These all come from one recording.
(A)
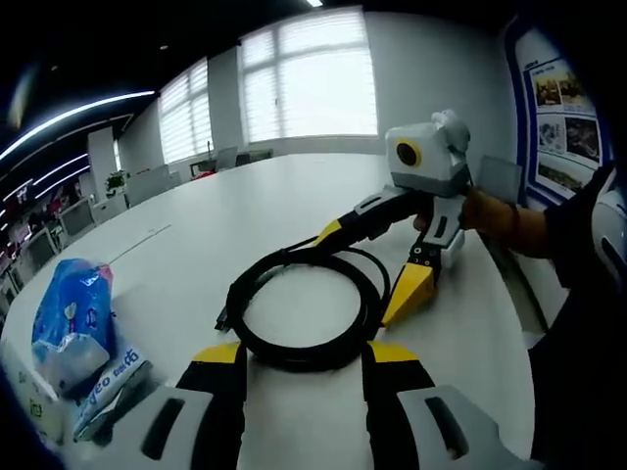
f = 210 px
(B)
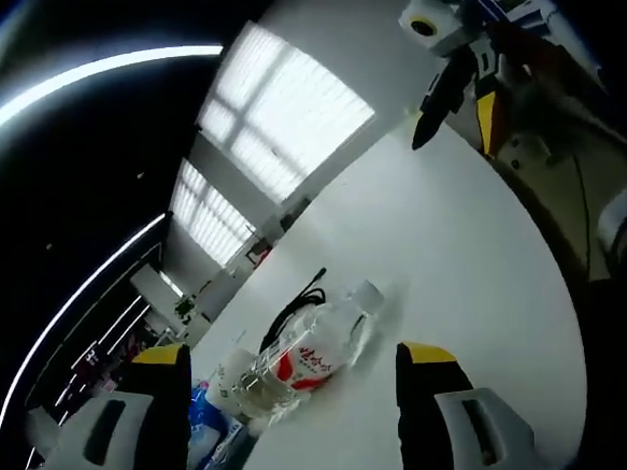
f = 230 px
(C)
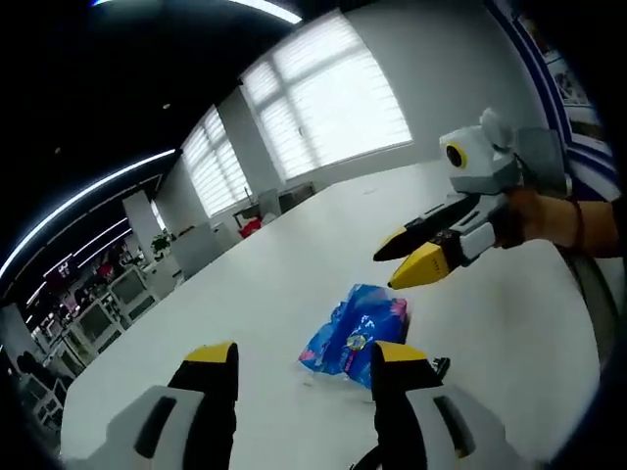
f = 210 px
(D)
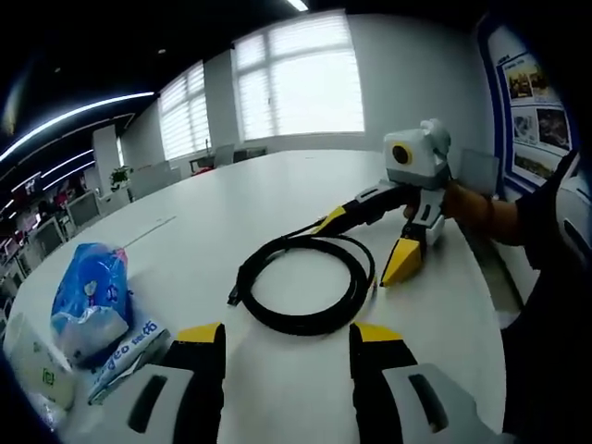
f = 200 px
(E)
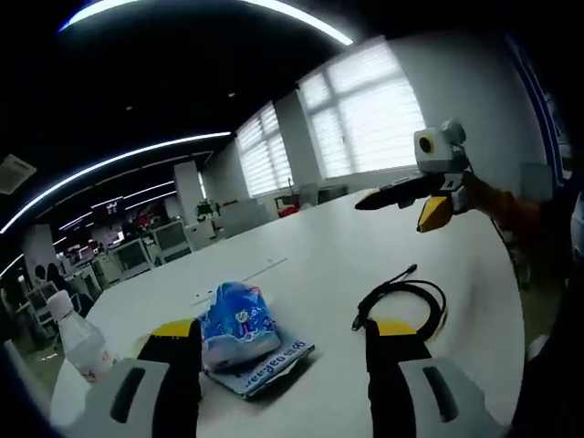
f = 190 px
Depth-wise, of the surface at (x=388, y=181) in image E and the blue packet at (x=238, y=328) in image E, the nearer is the blue packet at (x=238, y=328) in image E.
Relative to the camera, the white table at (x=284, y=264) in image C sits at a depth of 56 cm.
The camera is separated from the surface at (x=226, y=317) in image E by 22 cm.
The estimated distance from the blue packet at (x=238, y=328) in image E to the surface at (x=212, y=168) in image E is 692 cm.
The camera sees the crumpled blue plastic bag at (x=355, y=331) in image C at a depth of 20 cm.
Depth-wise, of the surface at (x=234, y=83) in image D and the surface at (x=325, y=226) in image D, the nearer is the surface at (x=325, y=226) in image D.
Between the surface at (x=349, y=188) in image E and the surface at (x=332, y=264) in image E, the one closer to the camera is the surface at (x=332, y=264) in image E.
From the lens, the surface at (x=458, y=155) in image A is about 14 cm away.
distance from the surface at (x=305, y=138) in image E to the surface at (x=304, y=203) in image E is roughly 119 cm
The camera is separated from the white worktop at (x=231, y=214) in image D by 38 cm.
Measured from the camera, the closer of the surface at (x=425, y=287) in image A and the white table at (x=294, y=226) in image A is the surface at (x=425, y=287) in image A.
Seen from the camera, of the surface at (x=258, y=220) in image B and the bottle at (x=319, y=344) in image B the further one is the surface at (x=258, y=220) in image B.
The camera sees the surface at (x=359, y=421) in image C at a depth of 14 cm.
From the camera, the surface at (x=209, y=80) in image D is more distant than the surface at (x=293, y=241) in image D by 205 cm.
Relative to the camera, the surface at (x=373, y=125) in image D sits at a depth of 169 cm.
